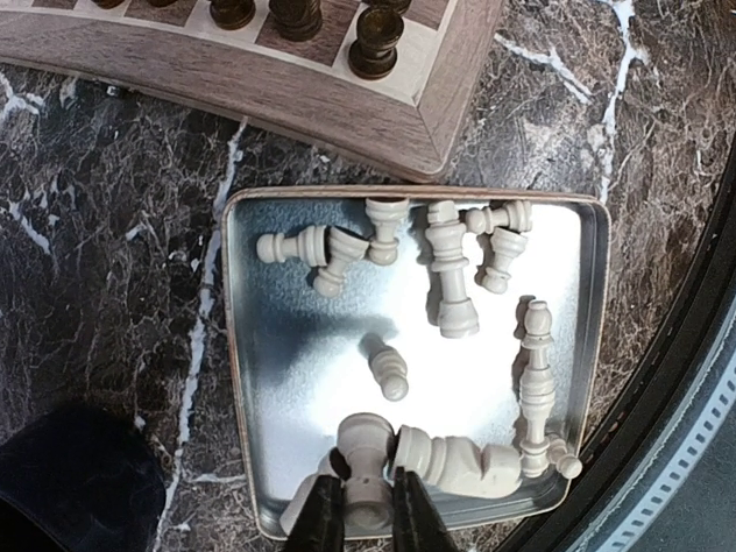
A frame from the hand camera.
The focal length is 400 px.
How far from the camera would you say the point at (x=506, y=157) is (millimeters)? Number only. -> 163
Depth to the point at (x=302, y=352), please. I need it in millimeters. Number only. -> 168
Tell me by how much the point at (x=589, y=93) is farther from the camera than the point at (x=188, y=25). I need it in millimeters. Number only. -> 41
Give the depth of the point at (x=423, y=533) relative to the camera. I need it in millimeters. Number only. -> 64
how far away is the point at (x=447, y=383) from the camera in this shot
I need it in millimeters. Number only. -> 176
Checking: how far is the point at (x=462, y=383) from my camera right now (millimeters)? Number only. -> 176
